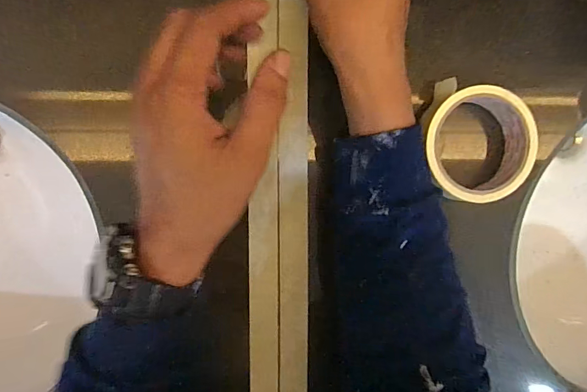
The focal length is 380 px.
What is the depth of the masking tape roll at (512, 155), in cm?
32.0
